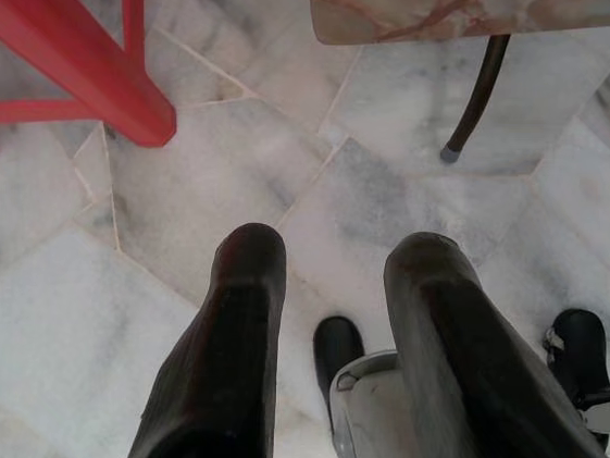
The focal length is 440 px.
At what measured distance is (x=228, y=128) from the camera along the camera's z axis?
67.6cm

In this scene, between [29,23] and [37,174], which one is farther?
[37,174]

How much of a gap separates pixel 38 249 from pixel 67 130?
190 millimetres

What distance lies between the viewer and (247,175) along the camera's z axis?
2.186ft

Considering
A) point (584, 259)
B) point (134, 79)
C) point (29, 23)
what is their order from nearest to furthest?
point (29, 23), point (134, 79), point (584, 259)

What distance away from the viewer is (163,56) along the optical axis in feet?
2.273

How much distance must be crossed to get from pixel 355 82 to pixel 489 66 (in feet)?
0.705

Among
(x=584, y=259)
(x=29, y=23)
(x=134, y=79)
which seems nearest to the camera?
(x=29, y=23)

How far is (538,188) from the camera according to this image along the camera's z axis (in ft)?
2.125

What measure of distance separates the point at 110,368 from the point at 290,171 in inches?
15.50

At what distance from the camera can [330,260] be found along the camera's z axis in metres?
0.647

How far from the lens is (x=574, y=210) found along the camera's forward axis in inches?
25.29

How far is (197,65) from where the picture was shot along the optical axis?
0.689m

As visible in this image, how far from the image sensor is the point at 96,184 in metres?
0.674

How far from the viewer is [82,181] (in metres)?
0.676

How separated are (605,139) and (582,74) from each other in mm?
105

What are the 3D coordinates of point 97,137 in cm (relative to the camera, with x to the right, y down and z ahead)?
(-32.2, -14.1, 68.3)

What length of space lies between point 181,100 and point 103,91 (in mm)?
173

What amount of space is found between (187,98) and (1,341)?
18.18 inches

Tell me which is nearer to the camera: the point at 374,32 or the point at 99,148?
the point at 374,32

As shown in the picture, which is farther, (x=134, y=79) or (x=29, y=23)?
(x=134, y=79)

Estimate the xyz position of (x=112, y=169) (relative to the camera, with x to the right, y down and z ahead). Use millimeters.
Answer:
(-295, -92, 676)

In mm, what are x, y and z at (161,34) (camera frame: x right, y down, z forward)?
(-226, -307, 697)
